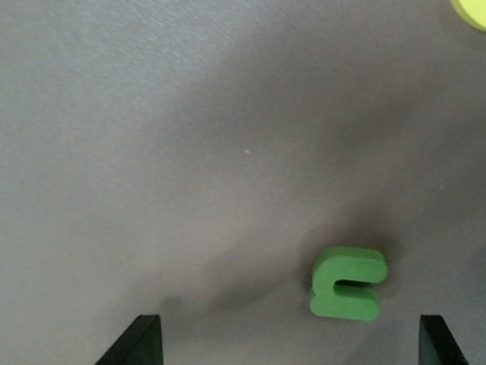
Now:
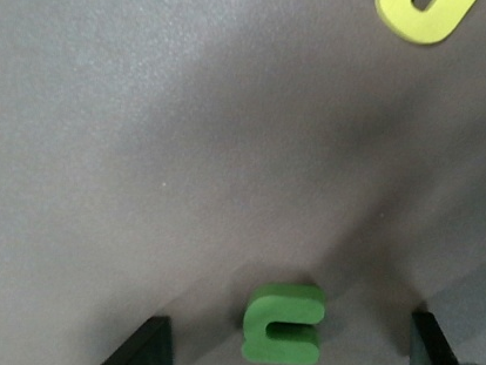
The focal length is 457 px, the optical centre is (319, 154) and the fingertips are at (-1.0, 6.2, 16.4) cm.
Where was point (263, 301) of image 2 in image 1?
[332, 261]
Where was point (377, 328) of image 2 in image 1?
[431, 288]
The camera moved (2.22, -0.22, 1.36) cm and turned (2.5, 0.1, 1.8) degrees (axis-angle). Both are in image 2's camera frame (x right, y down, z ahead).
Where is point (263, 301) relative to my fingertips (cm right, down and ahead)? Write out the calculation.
In image 1: (332, 261)
Lens distortion: small
With the camera's turn undone = (332, 261) rotated by (-2.5, -0.1, -1.8) degrees = (335, 282)
Parallax in x = 335 - 263 = 72 px
Pixels from centre = 335 - 319 = 16 px
Depth = (focal length × move right - pixels from centre × move ahead) / parallax = (457 × 2.22 - 16 × 1.36) / 72 = (1014.54 - 21.76) / 72 = 992.78 / 72 = 13.8 cm
Right of the camera = (x - centre x) × depth / focal length = (263 - 319) × 13.8 / 457 = -1.7 cm
Down from the camera = (y - centre y) × depth / focal length = (301 - 154) × 13.8 / 457 = 4.4 cm
From the fingertips = (right, down, depth) - fingertips = (-1.7, 4.4, 13.8) - (-1.0, 6.2, 16.4) = (-0.7, -1.8, -2.6) cm
Between the fingers? no
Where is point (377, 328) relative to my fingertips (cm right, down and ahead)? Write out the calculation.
In image 1: (431, 288)
Lens distortion: small
With the camera's turn undone = (431, 288) rotated by (-2.5, -0.1, -1.8) degrees = (436, 306)
Parallax in x = 436 - 377 = 59 px
Pixels from centre = 436 - 319 = 117 px
Depth = (focal length × move right - pixels from centre × move ahead) / parallax = (457 × 2.22 - 117 × 1.36) / 59 = (1014.54 - 159.12) / 59 = 855.42 / 59 = 14.5 cm
Right of the camera = (x - centre x) × depth / focal length = (377 - 319) × 14.5 / 457 = 1.8 cm
Down from the camera = (y - centre y) × depth / focal length = (328 - 154) × 14.5 / 457 = 5.5 cm
From the fingertips = (right, down, depth) - fingertips = (1.8, 5.5, 14.5) - (-1.0, 6.2, 16.4) = (2.8, -0.7, -1.9) cm
Between the fingers? maybe
